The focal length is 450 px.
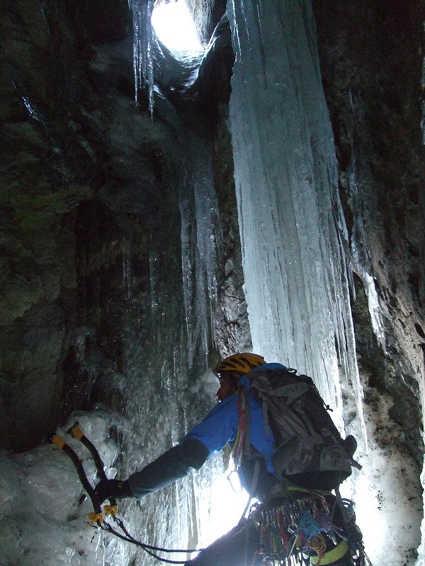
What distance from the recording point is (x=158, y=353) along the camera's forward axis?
178 inches

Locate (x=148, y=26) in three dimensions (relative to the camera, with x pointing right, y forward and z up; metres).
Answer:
(-0.87, 6.20, 3.50)

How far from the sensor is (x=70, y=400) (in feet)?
11.8

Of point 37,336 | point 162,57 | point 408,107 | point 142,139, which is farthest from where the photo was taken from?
point 162,57

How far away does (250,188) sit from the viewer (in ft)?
15.8

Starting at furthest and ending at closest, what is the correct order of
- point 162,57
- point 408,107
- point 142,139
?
1. point 162,57
2. point 142,139
3. point 408,107

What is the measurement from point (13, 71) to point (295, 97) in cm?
274

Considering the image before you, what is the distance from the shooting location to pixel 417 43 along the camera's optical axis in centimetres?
392

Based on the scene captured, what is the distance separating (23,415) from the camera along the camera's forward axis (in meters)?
3.22

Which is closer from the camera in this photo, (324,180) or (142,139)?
(324,180)

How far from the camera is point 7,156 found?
3592 millimetres

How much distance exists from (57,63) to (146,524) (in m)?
4.34

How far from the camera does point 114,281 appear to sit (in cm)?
433

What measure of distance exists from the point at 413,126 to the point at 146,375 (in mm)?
3319

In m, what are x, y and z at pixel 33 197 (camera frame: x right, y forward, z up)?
(-1.45, 3.69, 0.70)

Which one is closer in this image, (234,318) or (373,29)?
(373,29)

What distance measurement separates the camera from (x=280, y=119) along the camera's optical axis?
4.79m

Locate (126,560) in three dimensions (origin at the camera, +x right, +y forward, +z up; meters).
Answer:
(-0.63, 3.35, -2.05)

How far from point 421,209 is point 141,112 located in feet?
12.0

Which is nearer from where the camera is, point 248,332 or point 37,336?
point 37,336

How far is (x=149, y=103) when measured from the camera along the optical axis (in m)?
5.91

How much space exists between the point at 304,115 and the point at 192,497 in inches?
163

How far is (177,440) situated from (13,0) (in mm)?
4263
